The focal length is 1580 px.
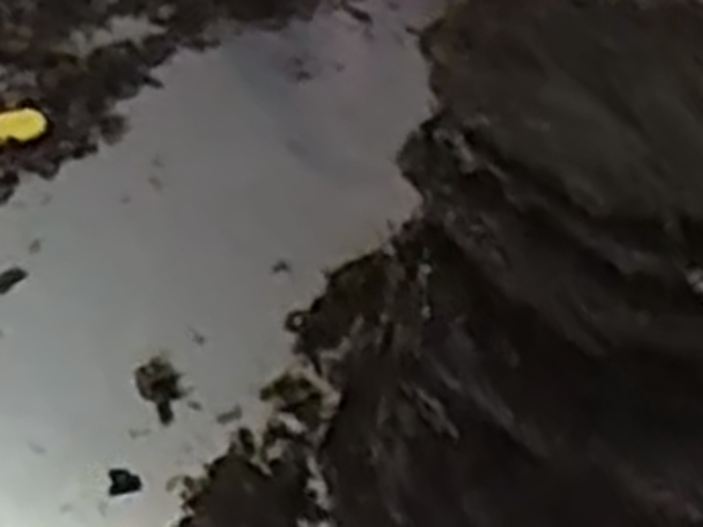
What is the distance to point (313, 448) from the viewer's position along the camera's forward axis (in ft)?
2.11

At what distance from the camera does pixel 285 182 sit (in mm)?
763

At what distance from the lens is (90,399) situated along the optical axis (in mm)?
666

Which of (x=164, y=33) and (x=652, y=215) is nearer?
(x=652, y=215)

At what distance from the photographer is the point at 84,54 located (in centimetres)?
85.0

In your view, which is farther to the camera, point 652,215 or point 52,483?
point 52,483

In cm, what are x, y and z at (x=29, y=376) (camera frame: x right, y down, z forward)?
(-13.8, 4.9, 69.1)

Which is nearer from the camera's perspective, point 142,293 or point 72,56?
point 142,293

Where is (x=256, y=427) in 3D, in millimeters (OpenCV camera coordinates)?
(-39, 67, 651)

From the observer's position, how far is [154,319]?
2.299 feet

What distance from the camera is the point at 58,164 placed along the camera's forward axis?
0.79 metres

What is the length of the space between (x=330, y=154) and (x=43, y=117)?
0.475 ft

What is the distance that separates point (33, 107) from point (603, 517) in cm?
40.0

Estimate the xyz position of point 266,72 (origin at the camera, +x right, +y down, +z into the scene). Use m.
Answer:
(-0.045, -0.101, 0.845)

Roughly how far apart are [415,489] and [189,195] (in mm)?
244

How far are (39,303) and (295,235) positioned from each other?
0.389 feet

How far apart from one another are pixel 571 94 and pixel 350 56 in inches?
11.90

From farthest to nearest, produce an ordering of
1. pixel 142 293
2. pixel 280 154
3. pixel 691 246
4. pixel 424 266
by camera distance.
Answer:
pixel 280 154
pixel 142 293
pixel 424 266
pixel 691 246

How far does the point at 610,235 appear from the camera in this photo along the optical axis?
0.52 meters

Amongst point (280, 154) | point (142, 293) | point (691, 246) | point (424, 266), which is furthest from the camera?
point (280, 154)

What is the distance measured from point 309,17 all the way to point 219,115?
0.310 feet

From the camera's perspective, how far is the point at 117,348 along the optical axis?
27.04 inches

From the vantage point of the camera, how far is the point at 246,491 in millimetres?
624
